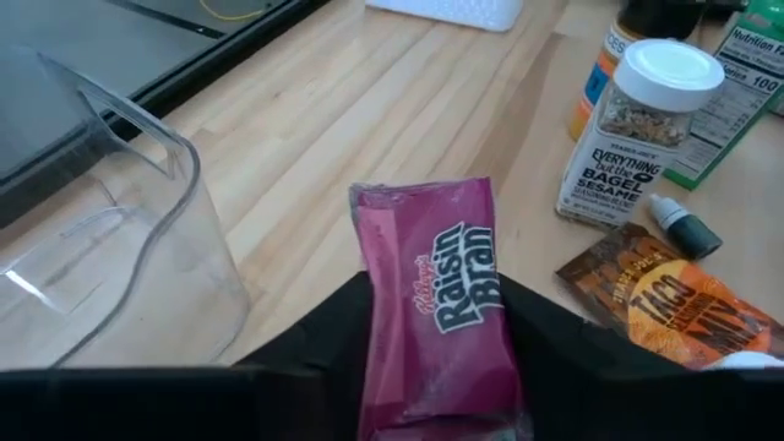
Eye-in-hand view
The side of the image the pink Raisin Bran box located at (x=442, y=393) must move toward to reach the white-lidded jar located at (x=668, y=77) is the right.
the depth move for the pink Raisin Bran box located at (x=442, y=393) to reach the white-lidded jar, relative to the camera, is farther
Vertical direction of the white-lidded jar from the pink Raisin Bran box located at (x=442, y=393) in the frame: up
